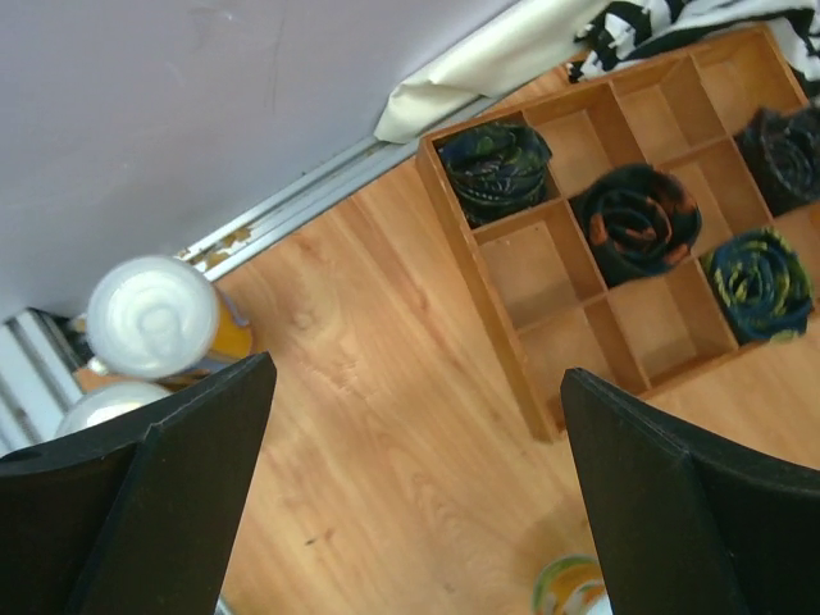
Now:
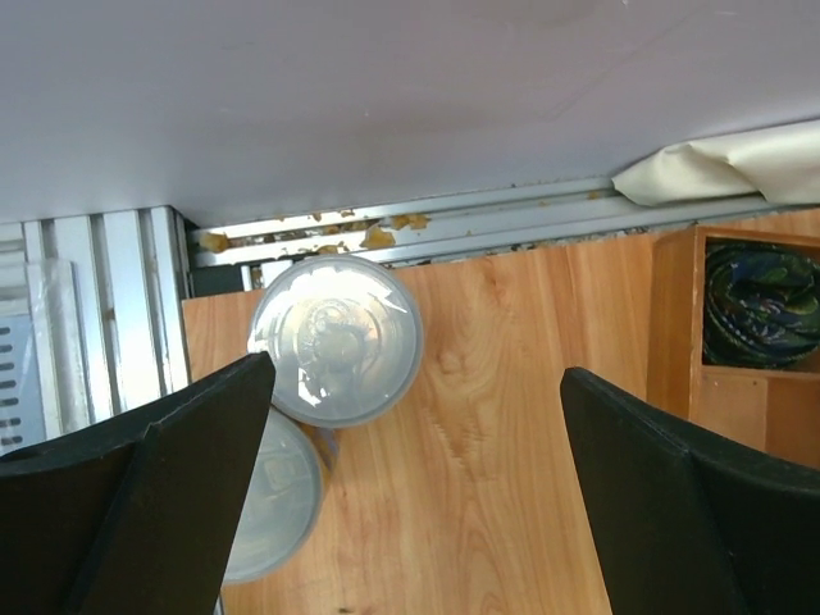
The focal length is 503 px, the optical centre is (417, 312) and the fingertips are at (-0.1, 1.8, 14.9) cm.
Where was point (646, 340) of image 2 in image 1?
[442, 233]
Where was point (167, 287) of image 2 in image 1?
[57, 369]
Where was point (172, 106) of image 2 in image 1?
out of view
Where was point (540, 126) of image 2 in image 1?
[272, 120]
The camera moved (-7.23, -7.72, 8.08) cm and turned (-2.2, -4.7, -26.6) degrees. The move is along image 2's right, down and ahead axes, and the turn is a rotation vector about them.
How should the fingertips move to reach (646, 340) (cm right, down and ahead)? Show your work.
Match in image 1: (442, 233)
Lens distortion: small
Without the rotation = (442, 233) rotated by (2.2, 4.7, 26.6) degrees = (520, 242)
Parallax in x = 520 - 646 = -126 px
Pixels from centre = 520 - 417 = 103 px
Depth = (focal length * move right - pixels from centre * move ahead) / parallax = (503 * (-7.23) - 103 * 8.08) / (-126) = (-3636.69 - 832.24) / (-126) = -4468.93 / (-126) = 35.5 cm
Right of the camera = (x - centre x) * depth / focal length = (646 - 417) * 35.5 / 503 = 16.2 cm
Down from the camera = (y - centre y) * depth / focal length = (340 - 312) * 35.5 / 503 = 2.0 cm
From the fingertips = (right, down, depth) - fingertips = (16.2, 2.0, 35.5) - (-0.1, 1.8, 14.9) = (16.3, 0.2, 20.6) cm
Would closing now pinch that exact spot? no
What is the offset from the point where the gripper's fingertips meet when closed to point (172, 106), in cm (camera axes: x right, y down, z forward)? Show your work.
Match in image 1: out of view, so can't triangulate
Depth by eye: about 20.8 cm
Right of the camera: about -10.3 cm
Down from the camera: about -8.6 cm
From the fingertips = (right, down, depth) - fingertips = (-10.3, -8.6, 20.8) - (-0.1, 1.8, 14.9) = (-10.2, -10.4, 5.9) cm
Would closing now pinch that exact spot? no
